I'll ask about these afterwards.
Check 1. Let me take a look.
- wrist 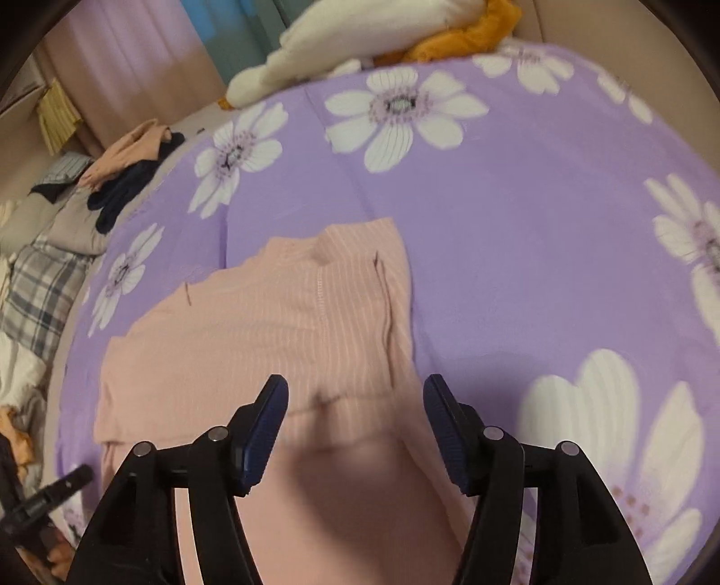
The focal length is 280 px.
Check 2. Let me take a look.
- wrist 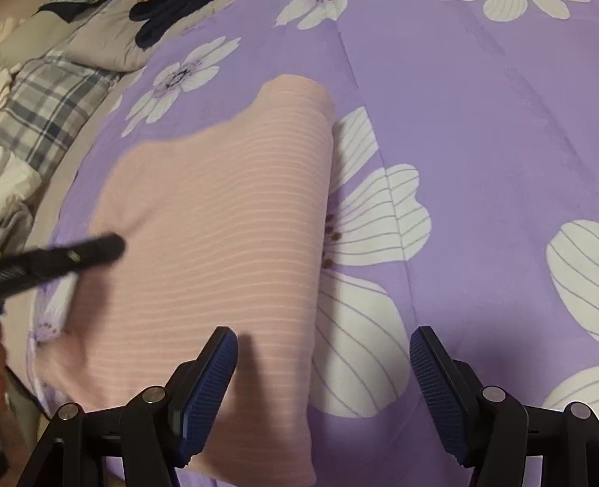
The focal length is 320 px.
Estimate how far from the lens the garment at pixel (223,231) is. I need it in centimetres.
approx. 16.6 centimetres

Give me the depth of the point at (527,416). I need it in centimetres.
approx. 5.6 centimetres

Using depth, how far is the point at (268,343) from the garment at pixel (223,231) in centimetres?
approx. 6.5 centimetres

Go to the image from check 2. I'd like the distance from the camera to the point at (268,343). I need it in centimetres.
approx. 13.1 centimetres

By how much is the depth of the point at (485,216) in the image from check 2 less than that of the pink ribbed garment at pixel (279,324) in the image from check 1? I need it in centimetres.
3.6 centimetres

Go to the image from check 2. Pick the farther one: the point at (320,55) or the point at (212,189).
the point at (320,55)

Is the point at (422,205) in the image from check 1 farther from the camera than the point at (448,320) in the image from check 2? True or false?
true

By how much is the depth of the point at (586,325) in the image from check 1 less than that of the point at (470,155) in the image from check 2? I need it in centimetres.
5.3 centimetres

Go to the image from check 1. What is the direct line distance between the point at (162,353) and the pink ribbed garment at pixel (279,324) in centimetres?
approx. 15.1 centimetres

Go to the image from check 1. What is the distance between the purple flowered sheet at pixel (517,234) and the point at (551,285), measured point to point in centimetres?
approx. 5.0 centimetres

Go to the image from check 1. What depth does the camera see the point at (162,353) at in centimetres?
approx. 23.0 centimetres

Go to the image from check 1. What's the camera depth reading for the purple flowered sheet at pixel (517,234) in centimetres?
approx. 18.3 centimetres

